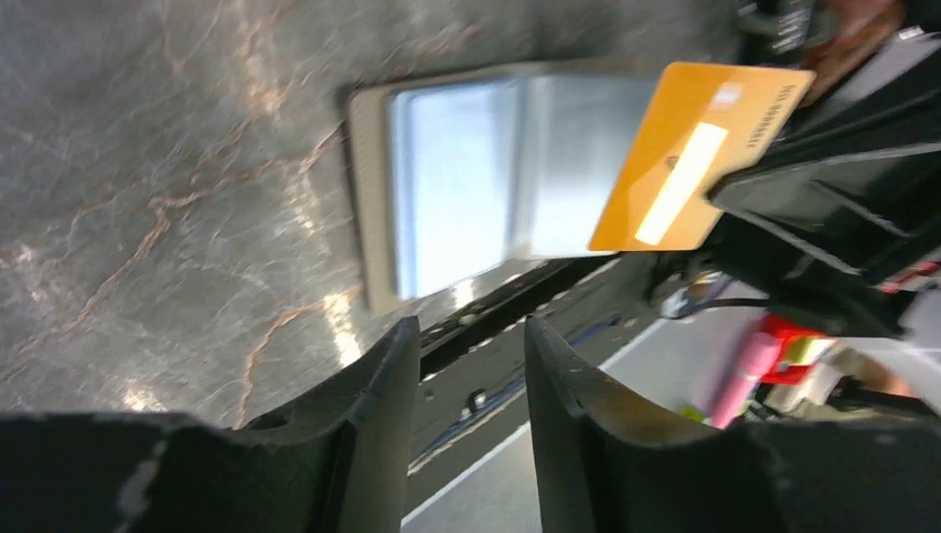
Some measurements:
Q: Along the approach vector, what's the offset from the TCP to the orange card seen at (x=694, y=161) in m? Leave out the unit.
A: 0.06
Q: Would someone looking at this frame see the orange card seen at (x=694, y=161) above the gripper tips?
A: yes
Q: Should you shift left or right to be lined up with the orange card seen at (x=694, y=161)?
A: right
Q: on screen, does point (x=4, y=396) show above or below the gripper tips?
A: below
